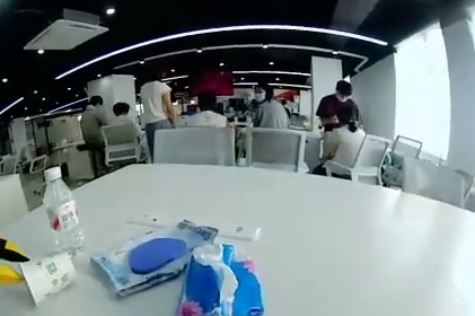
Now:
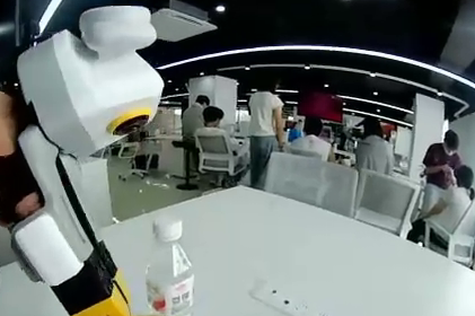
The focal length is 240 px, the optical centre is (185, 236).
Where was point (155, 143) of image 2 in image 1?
[62, 153]
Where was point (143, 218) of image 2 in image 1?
hidden
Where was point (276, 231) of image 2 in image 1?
[155, 185]
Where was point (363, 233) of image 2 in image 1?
[238, 172]
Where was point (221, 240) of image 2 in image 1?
[110, 200]
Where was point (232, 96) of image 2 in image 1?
[131, 91]
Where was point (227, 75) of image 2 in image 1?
[123, 72]
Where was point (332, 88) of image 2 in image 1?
[228, 66]
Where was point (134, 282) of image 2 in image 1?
[47, 237]
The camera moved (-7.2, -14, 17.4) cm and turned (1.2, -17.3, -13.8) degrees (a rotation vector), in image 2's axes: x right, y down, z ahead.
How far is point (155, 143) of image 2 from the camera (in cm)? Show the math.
In image 1: (62, 153)
Lens distortion: too large to triangulate
Depth by eye ≈ 473.5 cm
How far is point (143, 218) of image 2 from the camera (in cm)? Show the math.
In image 1: hidden, so can't triangulate
Depth by eye ≈ 73.8 cm
